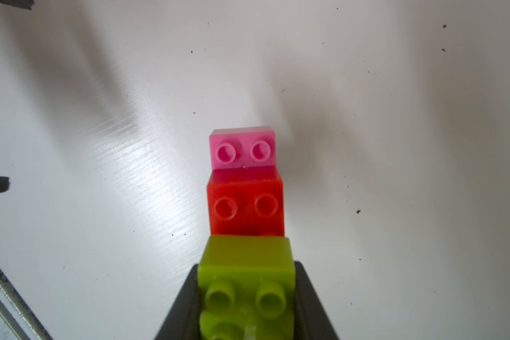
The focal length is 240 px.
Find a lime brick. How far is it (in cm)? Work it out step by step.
Position in the image: (245, 273)
Edge pixels: (201, 296), (293, 299)
Span in the image = √((293 - 201)² + (299 - 296)²) = 92 px
Real span ≈ 2.9 cm
Depth = focal length · real span / span in the image = 240 · 2.9 / 92 = 7.6 cm
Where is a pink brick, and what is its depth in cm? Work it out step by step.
Position in the image: (243, 148)
Edge pixels: (210, 150), (275, 145)
Span in the image = √((275 - 210)² + (150 - 145)²) = 65 px
Real span ≈ 2.9 cm
Depth = focal length · real span / span in the image = 240 · 2.9 / 65 = 10.7 cm
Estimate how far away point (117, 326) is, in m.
0.24
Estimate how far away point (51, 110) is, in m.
0.20
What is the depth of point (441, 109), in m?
0.21
